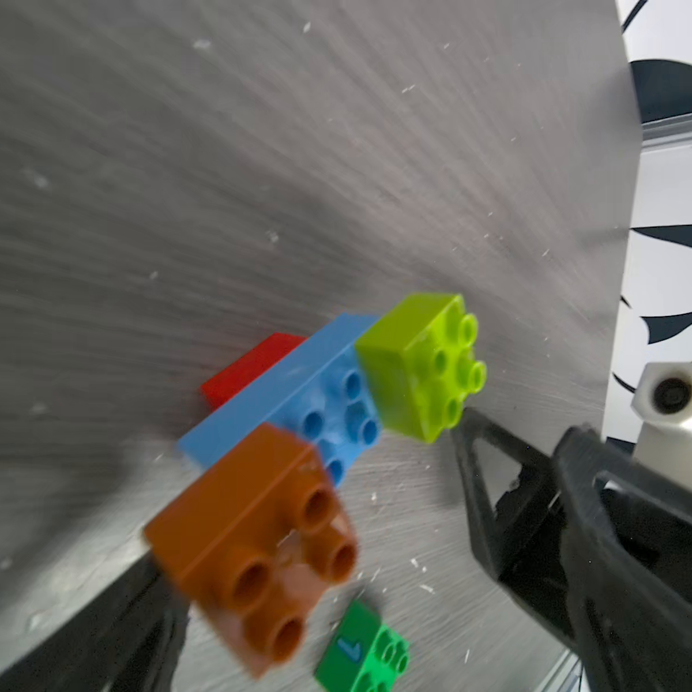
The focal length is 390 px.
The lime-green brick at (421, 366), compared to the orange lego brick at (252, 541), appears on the right side in the image.
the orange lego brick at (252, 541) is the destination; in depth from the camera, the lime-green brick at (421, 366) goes closer
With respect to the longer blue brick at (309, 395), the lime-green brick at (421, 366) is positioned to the right in the frame.
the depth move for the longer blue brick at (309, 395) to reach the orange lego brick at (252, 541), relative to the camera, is closer
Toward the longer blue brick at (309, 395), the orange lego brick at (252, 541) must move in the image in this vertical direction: up.
